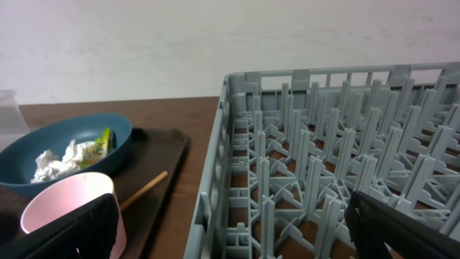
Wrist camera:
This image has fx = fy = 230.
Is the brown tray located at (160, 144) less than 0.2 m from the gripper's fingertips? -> No
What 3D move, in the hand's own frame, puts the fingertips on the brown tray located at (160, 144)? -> Left: 0.130 m / down: 0.140 m / forward: 0.318 m
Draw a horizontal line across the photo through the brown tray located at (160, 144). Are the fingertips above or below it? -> Below
